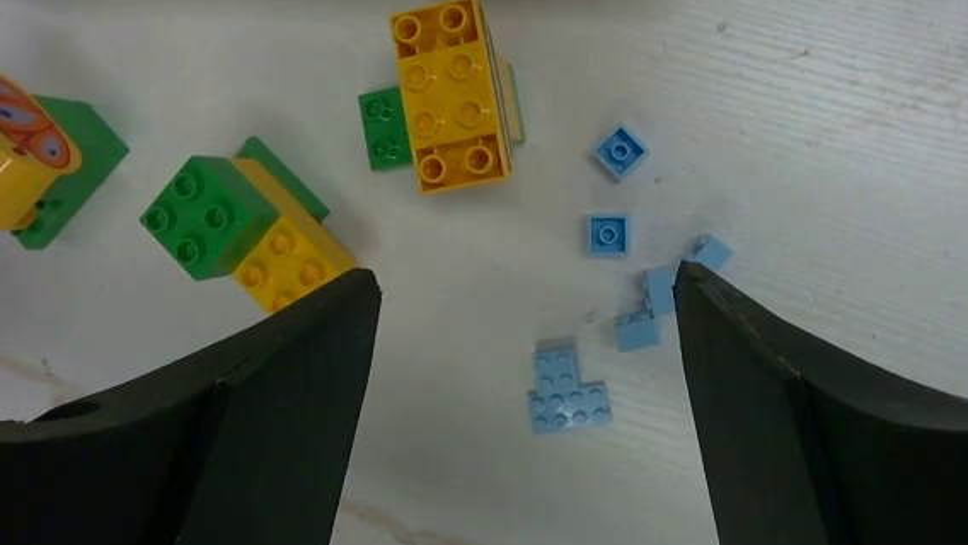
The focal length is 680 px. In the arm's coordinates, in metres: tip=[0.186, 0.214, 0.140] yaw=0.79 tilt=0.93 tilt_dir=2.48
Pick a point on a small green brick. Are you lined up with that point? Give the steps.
Small green brick: pixel (380, 108)
Spot straight below the gripper: (586, 257)
Offset right in the picture ≈ -0.080 m
Offset up in the picture ≈ 0.061 m
Picture right, in the arm's axes = (cos(yaw), sin(yaw)) = (cos(0.79), sin(0.79)) = (0.704, 0.710)
Picture up, in the arm's axes = (-sin(yaw), cos(yaw)) = (-0.710, 0.704)
Move = offset right × picture right + offset up × picture up = -0.080 × (0.704, 0.710) + 0.061 × (-0.710, 0.704) = (-0.100, -0.014) m
New position = tip + move = (0.186, 0.214) + (-0.100, -0.014) = (0.086, 0.200) m
Length of the move = √((-0.100)² + (-0.014)²) = 0.101 m
Lined up (within 0.02 m)? 0.101 ≥ 0.02, so no
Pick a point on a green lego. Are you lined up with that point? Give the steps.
Green lego: pixel (104, 150)
Spot straight below the gripper: (586, 257)
Offset right in the picture ≈ -0.203 m
Offset up in the picture ≈ 0.048 m
Picture right, in the arm's axes = (cos(yaw), sin(yaw)) = (cos(0.79), sin(0.79)) = (0.704, 0.710)
Picture up, in the arm's axes = (-sin(yaw), cos(yaw)) = (-0.710, 0.704)
Move = offset right × picture right + offset up × picture up = -0.203 × (0.704, 0.710) + 0.048 × (-0.710, 0.704) = (-0.177, -0.110) m
New position = tip + move = (0.186, 0.214) + (-0.177, -0.110) = (0.009, 0.104) m
Length of the move = √((-0.177)² + (-0.110)²) = 0.208 m
Lined up (within 0.02 m)? 0.208 ≥ 0.02, so no
